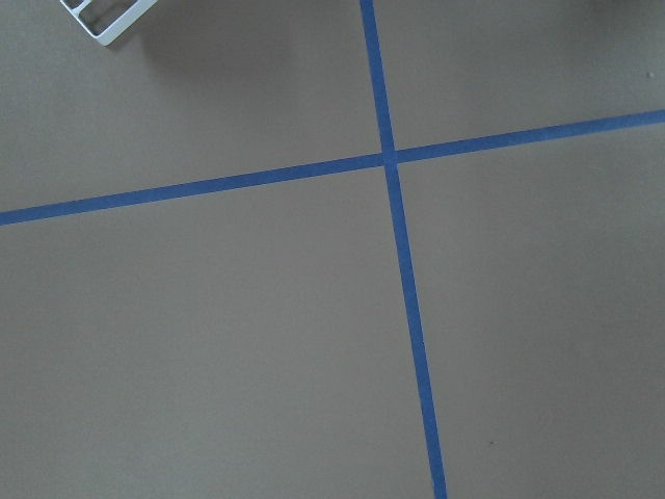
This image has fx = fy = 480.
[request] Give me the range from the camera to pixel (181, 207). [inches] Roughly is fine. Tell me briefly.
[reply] Approximately 15 inches.
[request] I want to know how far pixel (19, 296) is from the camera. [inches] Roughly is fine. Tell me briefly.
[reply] 15 inches or so.
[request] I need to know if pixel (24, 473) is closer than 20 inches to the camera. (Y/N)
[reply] Y
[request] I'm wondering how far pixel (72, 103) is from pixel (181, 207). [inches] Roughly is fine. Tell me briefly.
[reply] Somewhere around 5 inches.
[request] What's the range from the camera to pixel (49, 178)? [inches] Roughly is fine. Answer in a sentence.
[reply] The depth is 15 inches.
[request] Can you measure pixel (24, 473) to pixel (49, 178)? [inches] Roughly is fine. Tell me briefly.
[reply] Estimated: 9 inches.
